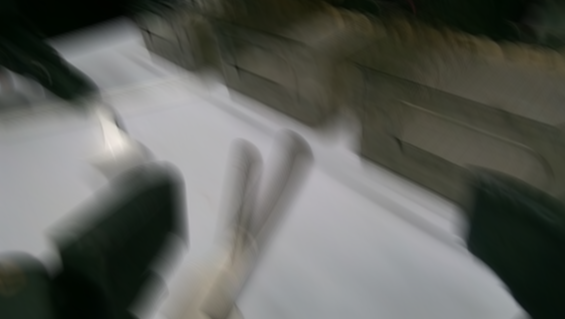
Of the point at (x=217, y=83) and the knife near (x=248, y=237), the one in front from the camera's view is the knife near (x=248, y=237).
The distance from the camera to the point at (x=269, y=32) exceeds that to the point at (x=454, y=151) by 148 mm.
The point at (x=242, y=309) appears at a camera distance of 169 mm.
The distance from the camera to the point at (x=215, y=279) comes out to 182 mm.
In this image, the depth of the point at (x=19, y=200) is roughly 250 mm.
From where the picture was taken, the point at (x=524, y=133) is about 149 mm away.
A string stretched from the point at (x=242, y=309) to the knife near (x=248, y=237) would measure 44 mm.
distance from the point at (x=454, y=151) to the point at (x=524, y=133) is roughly 95 mm
